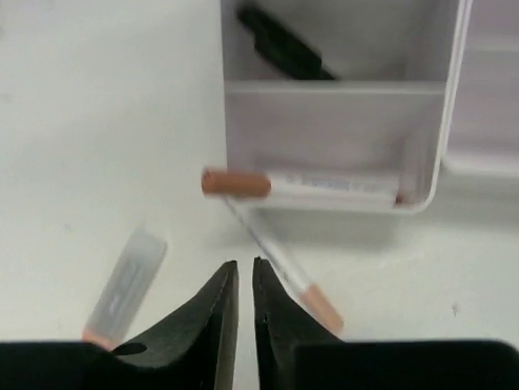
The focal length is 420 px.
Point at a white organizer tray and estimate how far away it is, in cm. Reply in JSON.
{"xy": [386, 20], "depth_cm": 20.2}
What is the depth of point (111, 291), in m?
0.272
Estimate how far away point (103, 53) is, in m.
0.285
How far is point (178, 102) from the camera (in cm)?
27.5
